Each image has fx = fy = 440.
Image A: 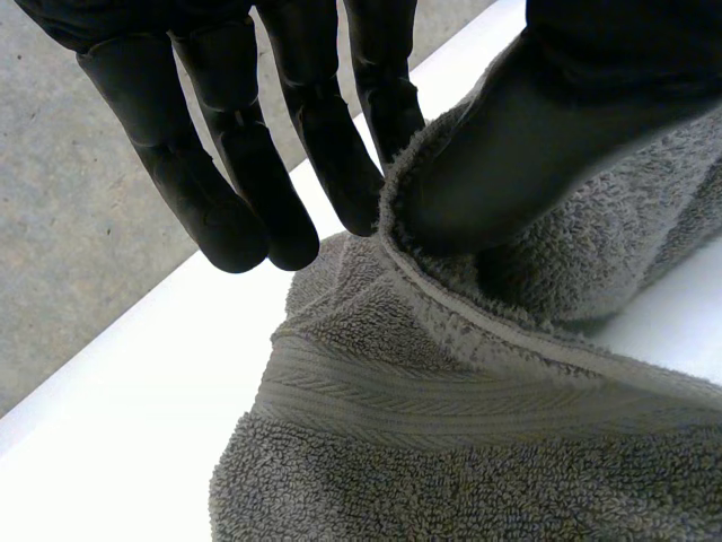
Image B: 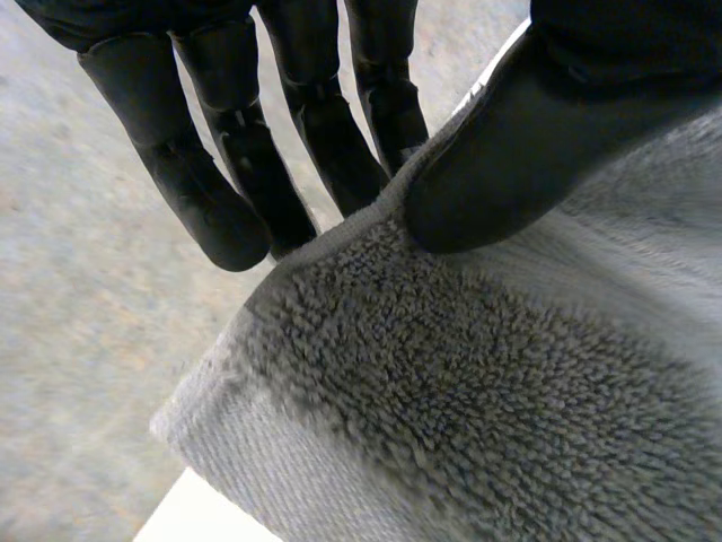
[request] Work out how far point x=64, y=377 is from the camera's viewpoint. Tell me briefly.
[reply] In this image, the depth of point x=64, y=377 is roughly 55.5 cm.
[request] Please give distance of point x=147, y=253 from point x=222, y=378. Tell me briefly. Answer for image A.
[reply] Point x=222, y=378 lies at a distance from point x=147, y=253 of about 32.4 cm.
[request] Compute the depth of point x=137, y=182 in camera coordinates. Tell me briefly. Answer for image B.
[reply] The distance from the camera to point x=137, y=182 is 60.1 cm.
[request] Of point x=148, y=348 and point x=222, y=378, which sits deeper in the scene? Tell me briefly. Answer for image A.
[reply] Comparing point x=148, y=348 with point x=222, y=378, the object at greater depth is point x=148, y=348.
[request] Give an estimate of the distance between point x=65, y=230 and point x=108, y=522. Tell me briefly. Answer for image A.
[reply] The segment joining point x=65, y=230 and point x=108, y=522 has a length of 40.0 cm.
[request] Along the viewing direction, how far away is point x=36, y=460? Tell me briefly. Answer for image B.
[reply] Measured from the camera, point x=36, y=460 is 54.0 cm away.
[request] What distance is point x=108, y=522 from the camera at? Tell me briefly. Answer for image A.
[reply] Seen from the camera, point x=108, y=522 lies at a depth of 35.0 cm.
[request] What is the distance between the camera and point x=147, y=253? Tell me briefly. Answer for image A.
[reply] Seen from the camera, point x=147, y=253 lies at a depth of 64.4 cm.
